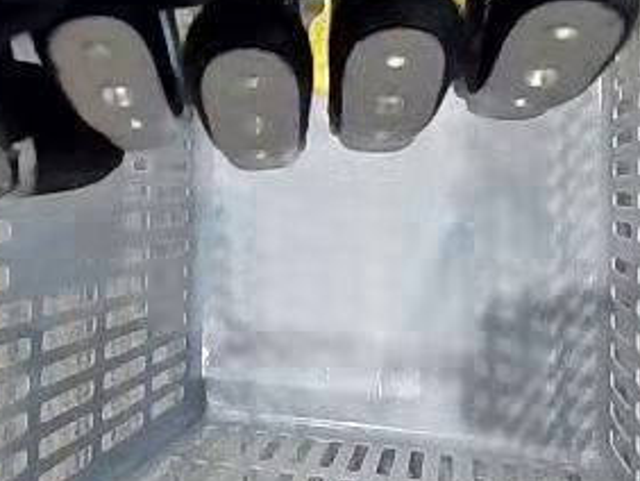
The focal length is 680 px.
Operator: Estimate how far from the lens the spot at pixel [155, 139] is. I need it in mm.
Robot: 101
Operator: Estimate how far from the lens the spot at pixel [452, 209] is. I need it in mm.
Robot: 410
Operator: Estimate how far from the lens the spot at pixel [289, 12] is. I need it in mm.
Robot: 87
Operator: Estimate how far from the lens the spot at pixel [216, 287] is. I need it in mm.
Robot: 404
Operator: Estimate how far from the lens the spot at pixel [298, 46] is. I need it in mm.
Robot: 88
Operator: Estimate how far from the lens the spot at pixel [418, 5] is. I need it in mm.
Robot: 82
